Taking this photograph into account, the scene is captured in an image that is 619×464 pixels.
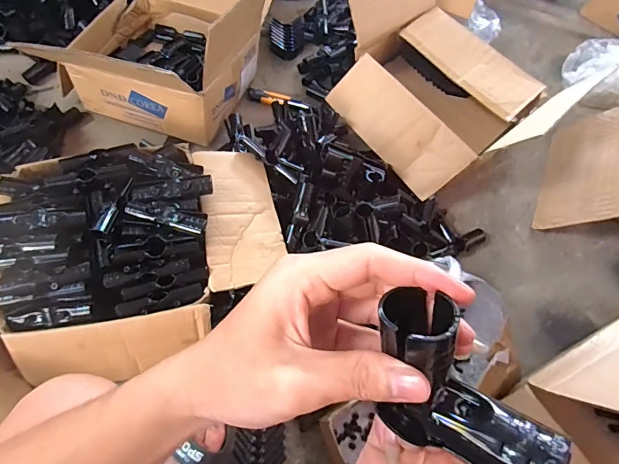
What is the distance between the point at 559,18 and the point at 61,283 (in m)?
1.531

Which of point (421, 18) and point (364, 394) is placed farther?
point (421, 18)

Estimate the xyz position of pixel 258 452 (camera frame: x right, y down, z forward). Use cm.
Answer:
(-8.3, 33.7, 67.0)

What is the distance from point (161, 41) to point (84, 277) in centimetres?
63.6

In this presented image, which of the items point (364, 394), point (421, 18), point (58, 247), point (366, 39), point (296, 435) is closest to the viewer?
point (364, 394)

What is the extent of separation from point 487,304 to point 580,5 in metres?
1.110

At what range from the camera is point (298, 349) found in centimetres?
21.1

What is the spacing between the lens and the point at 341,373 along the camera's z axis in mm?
200

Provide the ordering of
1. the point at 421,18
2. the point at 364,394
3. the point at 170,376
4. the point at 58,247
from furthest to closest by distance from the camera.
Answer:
1. the point at 421,18
2. the point at 58,247
3. the point at 170,376
4. the point at 364,394

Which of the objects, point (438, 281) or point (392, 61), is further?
point (392, 61)

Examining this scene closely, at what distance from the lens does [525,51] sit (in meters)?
1.215

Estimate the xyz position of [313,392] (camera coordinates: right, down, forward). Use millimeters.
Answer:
(0, 71, 196)

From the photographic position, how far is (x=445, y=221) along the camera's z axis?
35.13 inches

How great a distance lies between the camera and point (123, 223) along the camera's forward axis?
62.4cm

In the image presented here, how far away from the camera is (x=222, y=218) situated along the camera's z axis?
702 millimetres

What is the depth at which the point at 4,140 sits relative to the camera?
2.417 ft

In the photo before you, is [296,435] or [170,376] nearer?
[170,376]

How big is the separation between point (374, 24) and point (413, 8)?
16.1 cm

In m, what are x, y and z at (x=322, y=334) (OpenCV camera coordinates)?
(0.006, 0.058, 0.249)

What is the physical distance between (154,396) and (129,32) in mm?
985

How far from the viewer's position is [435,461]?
0.243 m

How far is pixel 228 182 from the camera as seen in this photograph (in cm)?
72.7
